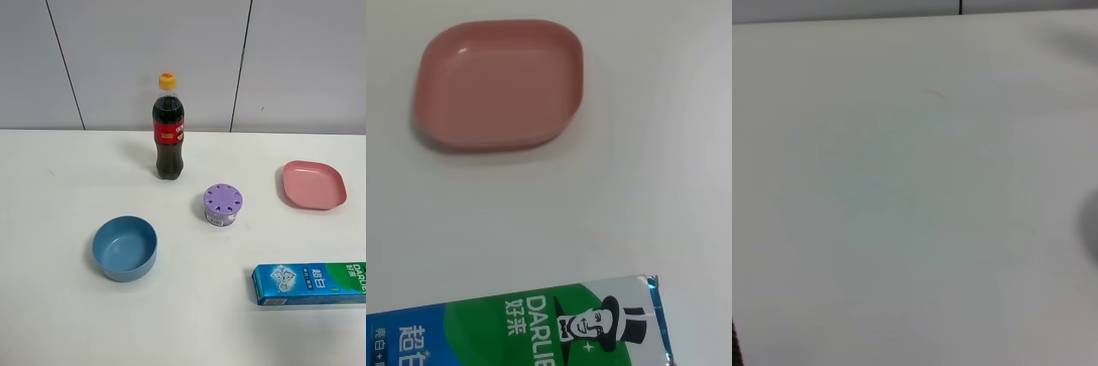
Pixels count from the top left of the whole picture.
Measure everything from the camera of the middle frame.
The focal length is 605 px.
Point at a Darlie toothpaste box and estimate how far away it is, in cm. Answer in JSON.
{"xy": [473, 360], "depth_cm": 34.0}
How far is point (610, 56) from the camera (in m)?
0.532
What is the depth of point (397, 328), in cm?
35.7
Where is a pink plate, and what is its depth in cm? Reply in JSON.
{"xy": [499, 86], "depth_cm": 51.9}
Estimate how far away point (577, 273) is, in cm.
41.1
